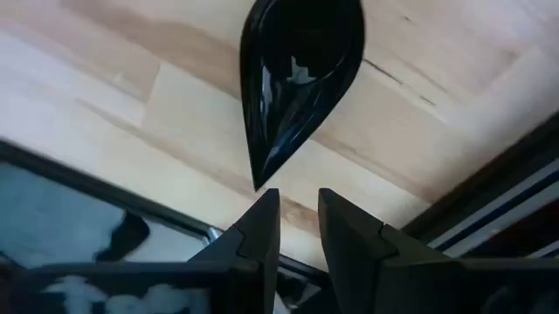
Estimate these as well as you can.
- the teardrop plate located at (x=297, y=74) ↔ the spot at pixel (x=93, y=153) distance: 13.4 cm.
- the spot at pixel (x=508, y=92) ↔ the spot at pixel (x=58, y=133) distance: 23.4 cm.
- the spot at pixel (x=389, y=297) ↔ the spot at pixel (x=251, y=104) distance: 8.7 cm.
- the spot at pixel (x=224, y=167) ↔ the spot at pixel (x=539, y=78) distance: 15.8 cm.
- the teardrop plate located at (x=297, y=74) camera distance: 11.1 cm.
